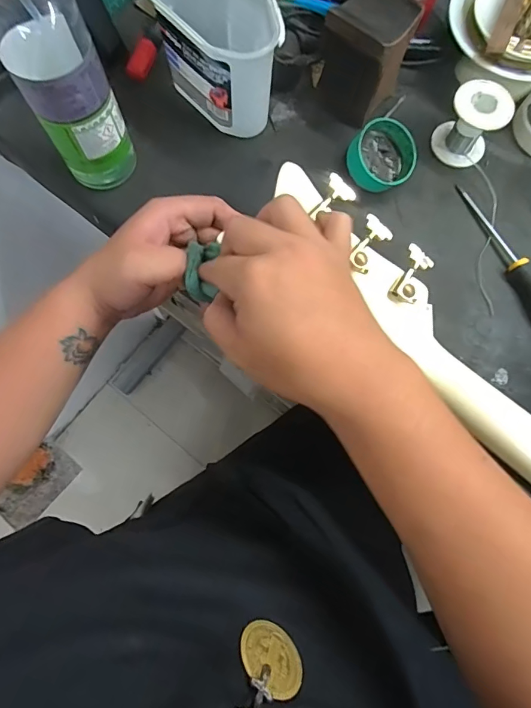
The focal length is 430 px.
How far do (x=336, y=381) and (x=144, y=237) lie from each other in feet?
0.60

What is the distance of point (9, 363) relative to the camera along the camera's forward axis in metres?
0.32

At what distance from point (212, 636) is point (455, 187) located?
0.43 meters

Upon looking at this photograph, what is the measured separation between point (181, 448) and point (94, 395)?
0.851 feet

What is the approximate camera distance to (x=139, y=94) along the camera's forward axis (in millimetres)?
441

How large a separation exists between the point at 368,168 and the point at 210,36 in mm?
208

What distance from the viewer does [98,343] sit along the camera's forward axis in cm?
37.4

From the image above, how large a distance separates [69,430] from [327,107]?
0.96 m

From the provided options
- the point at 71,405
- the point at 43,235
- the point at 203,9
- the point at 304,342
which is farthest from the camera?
the point at 71,405

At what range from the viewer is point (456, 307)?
1.306ft

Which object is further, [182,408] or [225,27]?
[182,408]

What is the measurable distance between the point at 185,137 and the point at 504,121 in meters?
0.31

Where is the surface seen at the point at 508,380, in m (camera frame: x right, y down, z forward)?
(0.216, 0.023, 0.386)

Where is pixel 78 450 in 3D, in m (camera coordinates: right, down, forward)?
(-0.468, 0.240, 1.074)

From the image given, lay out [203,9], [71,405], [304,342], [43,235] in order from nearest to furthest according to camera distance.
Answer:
[304,342], [203,9], [43,235], [71,405]

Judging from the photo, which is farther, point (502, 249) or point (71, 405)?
point (71, 405)

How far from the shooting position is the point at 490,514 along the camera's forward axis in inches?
9.38

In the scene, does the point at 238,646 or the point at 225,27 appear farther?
the point at 225,27

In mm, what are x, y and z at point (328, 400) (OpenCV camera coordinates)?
(37, 27, 255)

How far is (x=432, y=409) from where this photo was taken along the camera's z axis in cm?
25.5

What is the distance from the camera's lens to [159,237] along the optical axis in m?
0.33

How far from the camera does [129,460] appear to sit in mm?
1101

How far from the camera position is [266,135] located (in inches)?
17.41
